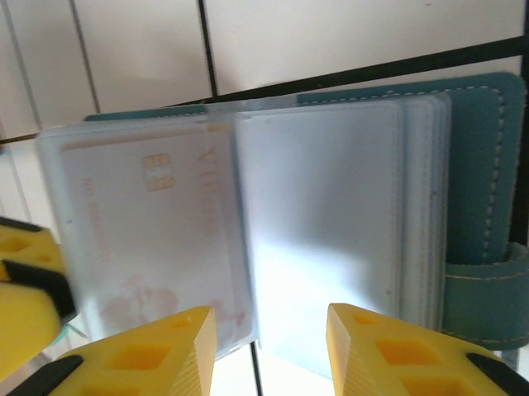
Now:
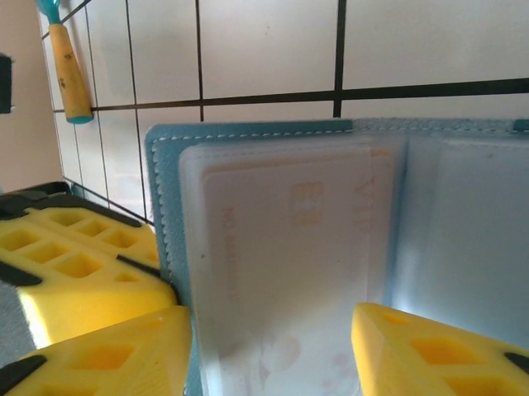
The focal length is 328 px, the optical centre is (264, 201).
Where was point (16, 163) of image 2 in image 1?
out of view
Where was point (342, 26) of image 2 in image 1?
[207, 33]
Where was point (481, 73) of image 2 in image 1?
[326, 66]
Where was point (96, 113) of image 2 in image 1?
[6, 146]
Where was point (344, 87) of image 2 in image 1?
[220, 93]
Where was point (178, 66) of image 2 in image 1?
[72, 88]
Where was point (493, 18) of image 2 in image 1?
[324, 15]
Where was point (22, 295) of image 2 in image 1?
out of view
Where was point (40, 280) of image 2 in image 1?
out of view
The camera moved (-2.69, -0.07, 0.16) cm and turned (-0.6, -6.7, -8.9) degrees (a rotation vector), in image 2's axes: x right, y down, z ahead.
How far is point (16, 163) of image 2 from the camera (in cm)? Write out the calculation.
Same point in image 1: out of view, so can't triangulate
Depth by eye ≈ 52.0 cm
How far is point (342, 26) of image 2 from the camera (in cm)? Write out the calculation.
Same point in image 1: (207, 33)
Lens distortion: small
Corrected for the turn = (207, 33) rotated by (0.6, 6.7, 8.9) degrees = (272, 26)
Parallax in x = 272 - 342 = -70 px
Pixels from centre = 272 - 264 = 8 px
Depth = (focal length · move right - pixels from centre · move ahead) / parallax = (328 · (-2.69) - 8 · 0.16) / (-70) = (-882.32 - 1.28) / (-70) = -883.6 / (-70) = 12.6 cm
